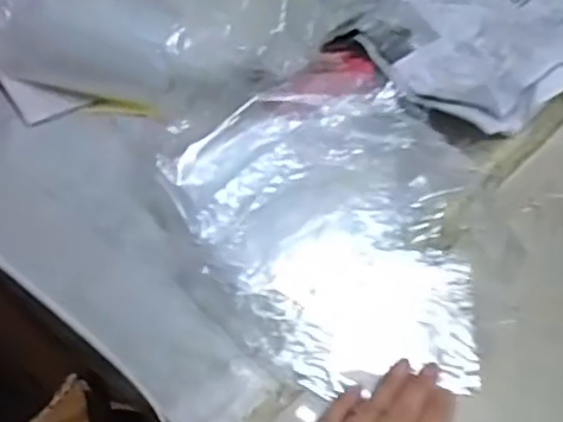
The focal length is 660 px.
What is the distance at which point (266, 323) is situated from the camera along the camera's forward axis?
0.410m

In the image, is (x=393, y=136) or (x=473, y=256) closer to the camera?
(x=473, y=256)

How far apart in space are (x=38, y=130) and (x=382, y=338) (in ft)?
1.068

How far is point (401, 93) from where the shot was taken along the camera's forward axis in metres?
0.545

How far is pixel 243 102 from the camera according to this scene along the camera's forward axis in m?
0.520

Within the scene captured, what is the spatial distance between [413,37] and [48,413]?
1.325 ft

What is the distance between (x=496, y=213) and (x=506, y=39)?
0.187 m

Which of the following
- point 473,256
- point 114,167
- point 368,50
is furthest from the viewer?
point 368,50

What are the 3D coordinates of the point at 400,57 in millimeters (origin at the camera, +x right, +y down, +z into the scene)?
(100, -127, 561)

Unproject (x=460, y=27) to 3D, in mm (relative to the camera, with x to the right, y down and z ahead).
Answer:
(156, -158, 585)

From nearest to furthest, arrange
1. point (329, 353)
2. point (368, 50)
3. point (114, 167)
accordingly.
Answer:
point (329, 353) < point (114, 167) < point (368, 50)

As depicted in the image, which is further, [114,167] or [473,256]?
[114,167]

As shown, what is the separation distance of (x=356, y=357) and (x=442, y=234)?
0.120 meters

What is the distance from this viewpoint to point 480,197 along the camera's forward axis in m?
0.483

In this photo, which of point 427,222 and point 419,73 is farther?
point 419,73

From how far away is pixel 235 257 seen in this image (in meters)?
0.438

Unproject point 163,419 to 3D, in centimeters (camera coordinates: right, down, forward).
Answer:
(-6.7, 11.9, 37.5)

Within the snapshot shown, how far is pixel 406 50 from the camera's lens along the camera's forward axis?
0.562 metres

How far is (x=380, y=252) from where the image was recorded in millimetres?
441

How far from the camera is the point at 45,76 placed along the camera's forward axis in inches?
21.81

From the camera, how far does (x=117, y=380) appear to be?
399mm

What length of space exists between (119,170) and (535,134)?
0.326 m

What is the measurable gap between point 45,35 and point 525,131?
39.1 centimetres
